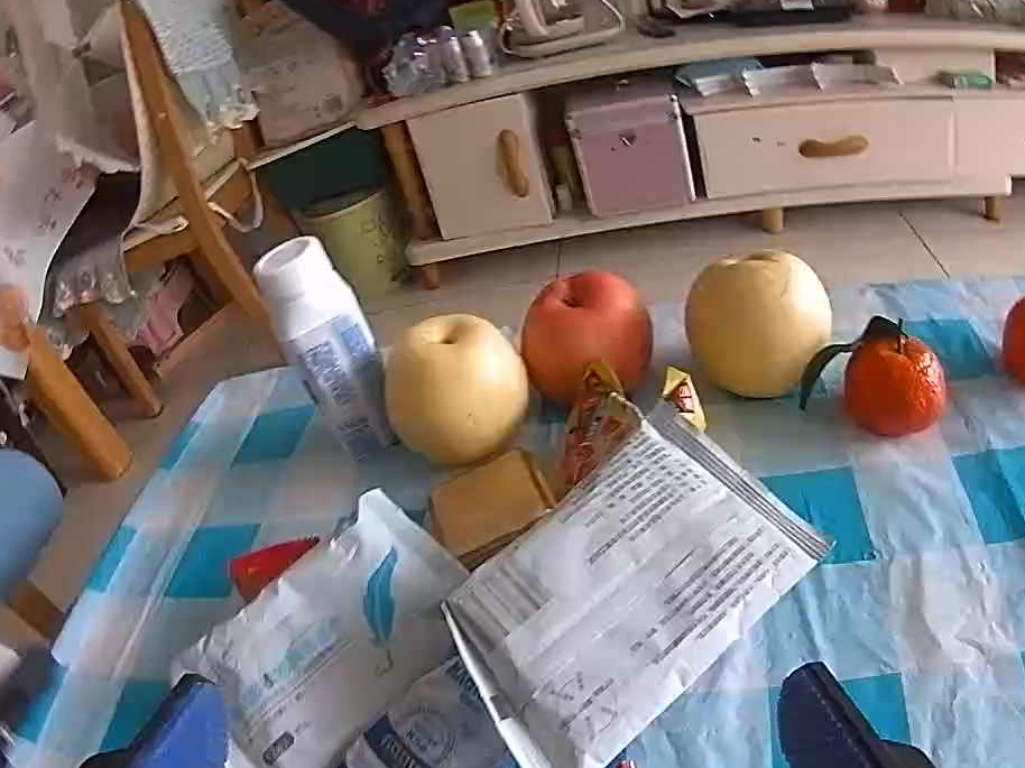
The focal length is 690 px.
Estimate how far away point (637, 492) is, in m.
0.264
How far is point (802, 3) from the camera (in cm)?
97.3
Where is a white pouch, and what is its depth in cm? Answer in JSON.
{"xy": [345, 630], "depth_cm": 29.0}
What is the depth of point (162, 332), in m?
1.677
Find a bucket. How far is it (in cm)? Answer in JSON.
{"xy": [358, 225], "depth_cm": 144.4}
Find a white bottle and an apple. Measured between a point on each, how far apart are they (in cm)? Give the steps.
White bottle: at (315, 311), depth: about 34.8 cm
Apple: at (757, 316), depth: about 31.6 cm
Difference in the image plane: about 22.5 cm
Depth difference = 34.8 - 31.6 = 3.2 cm
Distance = sqrt(difference in the image plane^2 + depth difference^2) = sqrt(22.5^2 + 3.2^2) = 22.7 cm
